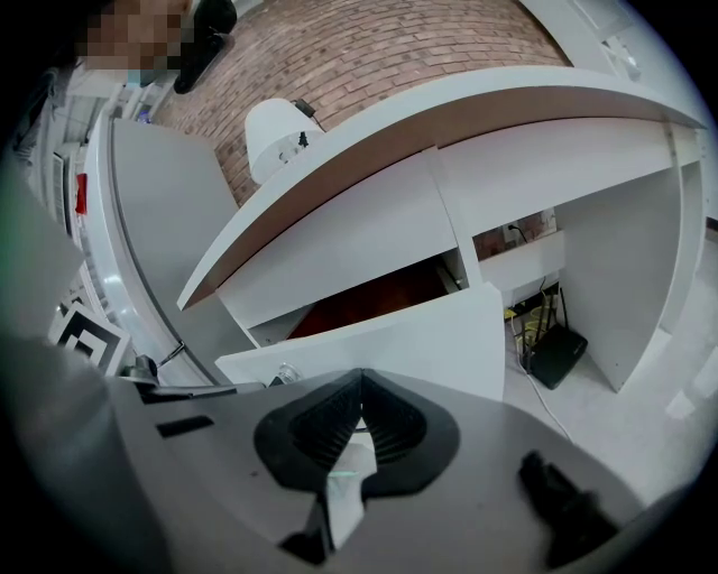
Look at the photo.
<question>Find the real distance, not the image one, between the spot at (314, 276) and the spot at (384, 264). Answer in millimetres. A rough figure will do.</question>
<answer>69 millimeters or so.</answer>
<question>Find the depth of the spot at (322, 167). Answer in millimetres. A rough figure will do.</question>
<answer>The camera is 70 millimeters from the spot at (322, 167).</answer>
<question>Identify whichever of the spot at (376, 207) and the spot at (314, 276) lies farther from the camera.</question>
<answer>Looks like the spot at (314, 276).</answer>
<question>The spot at (356, 361) and the spot at (373, 146): which one is nearer to the camera?</question>
<answer>Should be the spot at (373, 146).</answer>
<question>What's the spatial distance between the spot at (373, 146) and the spot at (431, 205)? Answer in millimetres. A rough figure will do.</question>
<answer>67 millimeters</answer>
<question>the camera and the spot at (384, 264) more than 100 millimeters apart?</question>
<answer>yes</answer>
<question>The spot at (322, 167) and the spot at (356, 361): distance? Answer in millimetres. A rough figure will do.</question>
<answer>I'd say 115 millimeters.</answer>
<question>So how far away from us is the spot at (431, 205) in this picture? Answer in millimetres. A rough figure will do.</question>
<answer>Approximately 116 millimeters.</answer>
